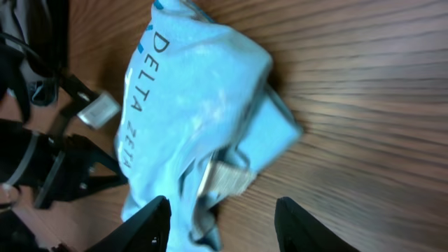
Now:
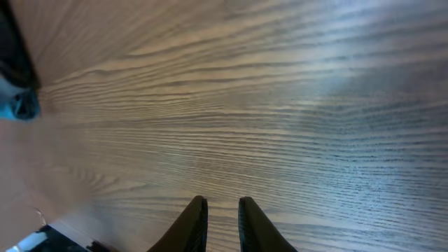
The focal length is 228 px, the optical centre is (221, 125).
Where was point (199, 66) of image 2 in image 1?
hidden
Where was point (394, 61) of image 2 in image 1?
[433, 187]
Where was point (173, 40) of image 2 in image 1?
hidden
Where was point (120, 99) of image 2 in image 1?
hidden
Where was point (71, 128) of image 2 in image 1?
[83, 128]
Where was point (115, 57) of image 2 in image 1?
hidden
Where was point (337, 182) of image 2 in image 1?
out of view
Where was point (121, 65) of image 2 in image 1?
hidden
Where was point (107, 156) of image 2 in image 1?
hidden
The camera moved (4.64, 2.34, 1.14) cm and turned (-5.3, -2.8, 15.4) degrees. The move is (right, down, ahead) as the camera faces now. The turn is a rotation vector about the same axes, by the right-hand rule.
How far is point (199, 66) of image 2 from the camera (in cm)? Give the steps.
Same point in image 1: hidden, so can't triangulate
Estimated depth ≈ 19.3 cm
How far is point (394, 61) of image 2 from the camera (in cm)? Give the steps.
Same point in image 1: (433, 187)
Lens distortion: small
With the camera's turn undone = (433, 187) rotated by (5.3, 2.8, -15.4) degrees = (459, 106)
Shift in x = 459 − 394 = 65 px
Pixels from centre = 459 − 221 = 238 px
Depth = (focal length × move right − pixels from centre × move ahead) ÷ shift = (228 × 4.64 − 238 × 1.14) ÷ 65 = (1057.92 − 271.32) ÷ 65 = 786.6 ÷ 65 = 12.1 cm
